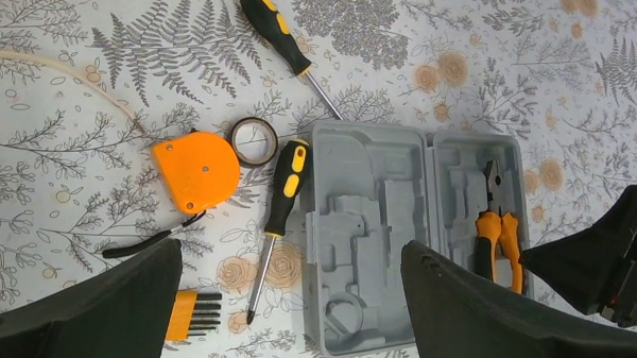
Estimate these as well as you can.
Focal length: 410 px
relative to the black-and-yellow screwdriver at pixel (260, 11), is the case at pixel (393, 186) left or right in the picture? Right
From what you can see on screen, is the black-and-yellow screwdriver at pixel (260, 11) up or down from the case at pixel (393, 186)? Up
